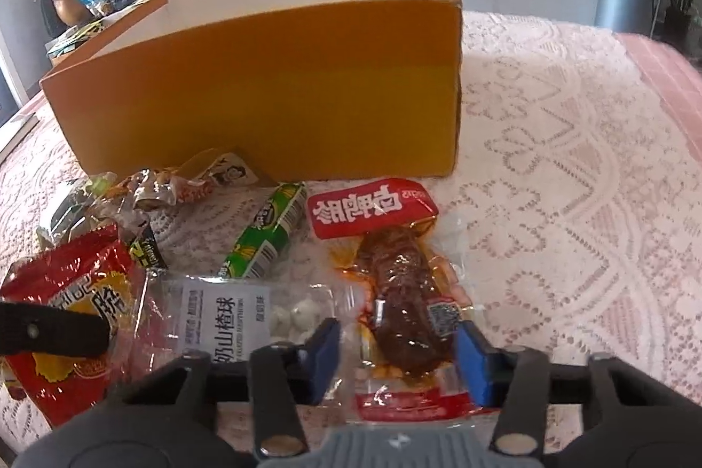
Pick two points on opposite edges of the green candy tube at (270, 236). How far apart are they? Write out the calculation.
Actual size ≈ 2.2 cm
Endpoints: (252, 222), (285, 248)
Size in pixels = √((285 − 252)² + (248 − 222)²) = 42 px
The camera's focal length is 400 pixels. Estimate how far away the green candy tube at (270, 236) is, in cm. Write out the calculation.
Depth = focal length × actual size / size in pixels = 400 × 2.2 / 42 = 21.0 cm
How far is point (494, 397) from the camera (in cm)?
9.1
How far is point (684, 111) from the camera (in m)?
0.32
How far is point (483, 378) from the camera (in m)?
0.09
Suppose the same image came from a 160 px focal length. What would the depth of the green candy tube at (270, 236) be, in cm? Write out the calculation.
Depth = focal length × actual size / size in pixels = 160 × 2.2 / 42 = 8.4 cm
